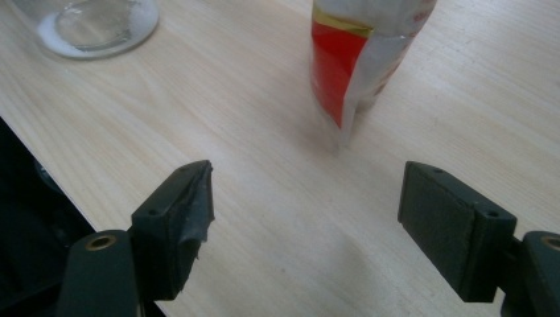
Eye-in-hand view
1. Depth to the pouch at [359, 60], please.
116 mm
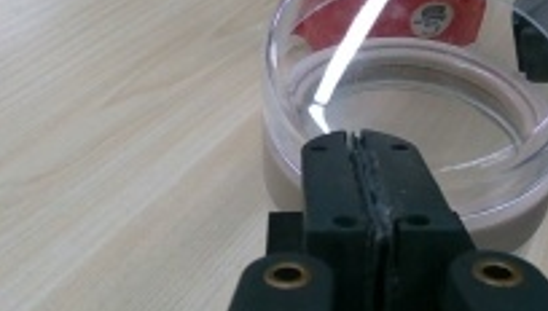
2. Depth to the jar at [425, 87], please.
161 mm
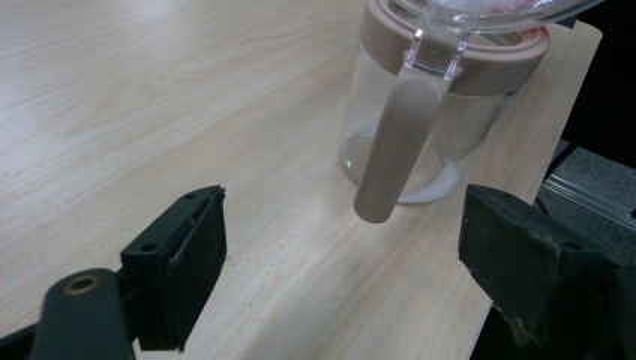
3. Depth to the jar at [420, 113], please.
111 mm
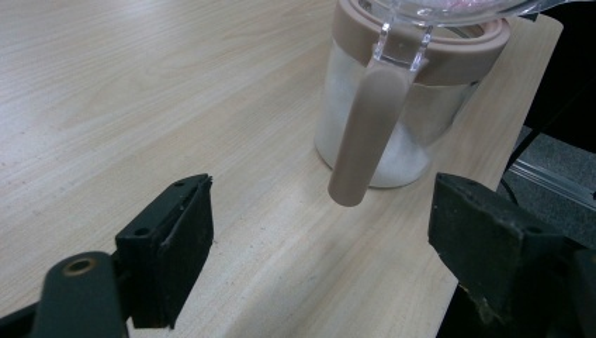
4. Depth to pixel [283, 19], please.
339 mm
